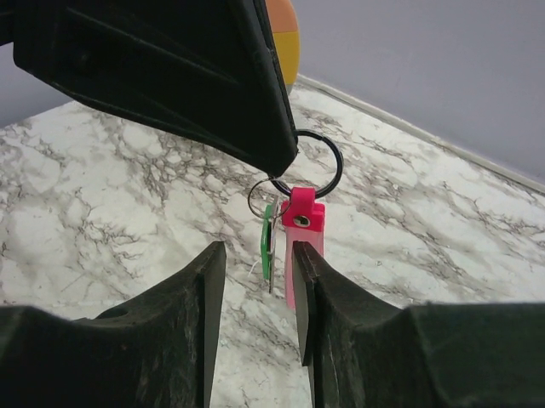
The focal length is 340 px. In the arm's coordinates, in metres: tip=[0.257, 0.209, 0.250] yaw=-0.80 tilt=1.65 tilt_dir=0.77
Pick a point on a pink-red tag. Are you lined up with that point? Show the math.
Pink-red tag: pixel (303, 220)
Where the gripper would land, going straight down: (257, 396)
Error right in the picture ≈ 0.018 m
Error up in the picture ≈ 0.001 m
Picture right, in the arm's axes = (cos(yaw), sin(yaw)) = (cos(-0.80), sin(-0.80)) = (0.697, -0.717)
Picture up, in the arm's axes = (-sin(yaw), cos(yaw)) = (0.717, 0.697)
Move = error right × picture right + error up × picture up = 0.018 × (0.697, -0.717) + 0.001 × (0.717, 0.697) = (0.013, -0.012) m
Target = tip + move = (0.257, 0.209) + (0.013, -0.012) = (0.270, 0.197) m
Distance to move = √(0.013² + (-0.012)²) = 0.018 m
Lined up (within 0.02 m)? 0.018 < 0.02, so yes
